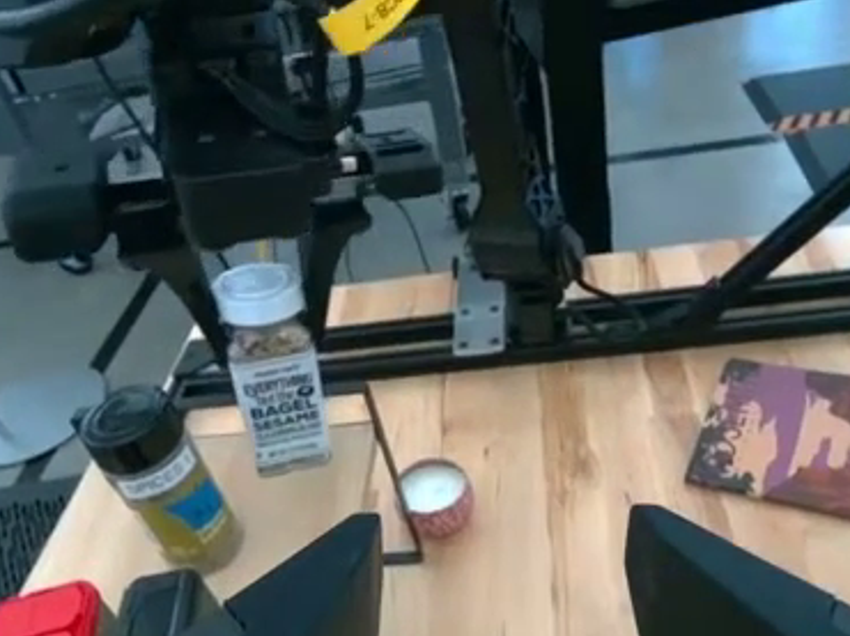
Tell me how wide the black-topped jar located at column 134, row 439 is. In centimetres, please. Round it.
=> 4 centimetres
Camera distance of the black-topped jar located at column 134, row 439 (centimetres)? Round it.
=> 35 centimetres
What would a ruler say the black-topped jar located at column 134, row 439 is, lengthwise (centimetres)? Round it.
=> 11 centimetres
